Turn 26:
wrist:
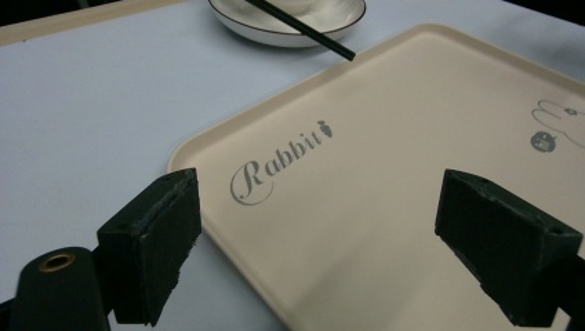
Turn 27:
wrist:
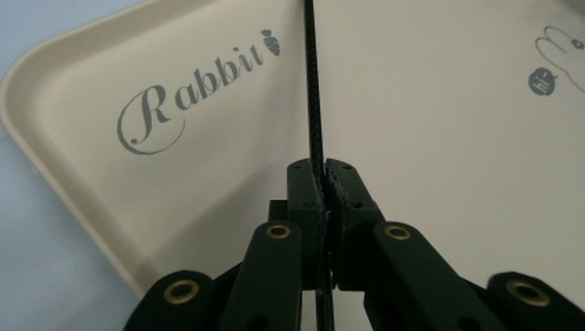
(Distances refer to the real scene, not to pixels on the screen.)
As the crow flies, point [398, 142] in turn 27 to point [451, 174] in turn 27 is 3.5 cm.
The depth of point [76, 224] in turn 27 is 11.9 cm.
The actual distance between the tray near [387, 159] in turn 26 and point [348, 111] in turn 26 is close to 6.1 cm.
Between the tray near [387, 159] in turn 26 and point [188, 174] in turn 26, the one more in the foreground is point [188, 174] in turn 26.
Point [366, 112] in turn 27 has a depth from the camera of 17.3 cm.
